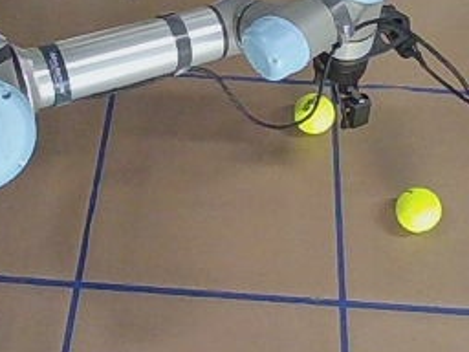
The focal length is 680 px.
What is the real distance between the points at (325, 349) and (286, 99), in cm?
43.3
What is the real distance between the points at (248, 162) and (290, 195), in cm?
9.0
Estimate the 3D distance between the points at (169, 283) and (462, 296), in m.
0.439
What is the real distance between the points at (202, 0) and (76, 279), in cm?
60.1
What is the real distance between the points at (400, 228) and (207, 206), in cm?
30.6
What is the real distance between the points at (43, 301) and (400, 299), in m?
0.532
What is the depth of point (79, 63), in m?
0.815
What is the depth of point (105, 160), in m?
1.144
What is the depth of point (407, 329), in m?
0.983
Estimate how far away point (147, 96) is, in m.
1.222
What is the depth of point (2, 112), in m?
0.628
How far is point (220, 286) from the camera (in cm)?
102.0
